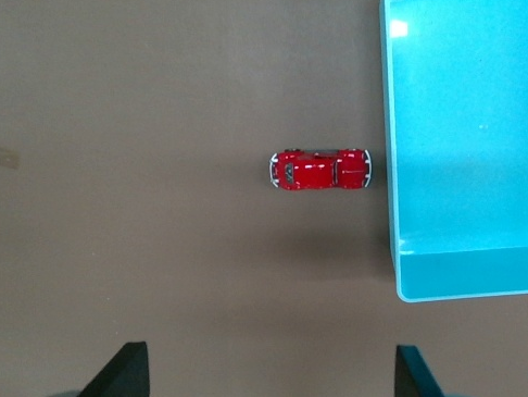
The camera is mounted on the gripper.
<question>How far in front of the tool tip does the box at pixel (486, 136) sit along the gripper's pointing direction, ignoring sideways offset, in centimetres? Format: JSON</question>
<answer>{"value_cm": 33.0}</answer>
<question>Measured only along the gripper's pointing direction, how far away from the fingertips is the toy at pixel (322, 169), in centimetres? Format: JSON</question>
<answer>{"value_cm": 30.4}</answer>
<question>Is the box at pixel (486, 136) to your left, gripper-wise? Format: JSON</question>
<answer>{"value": false}</answer>
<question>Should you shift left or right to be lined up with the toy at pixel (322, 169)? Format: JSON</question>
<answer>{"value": "right"}</answer>
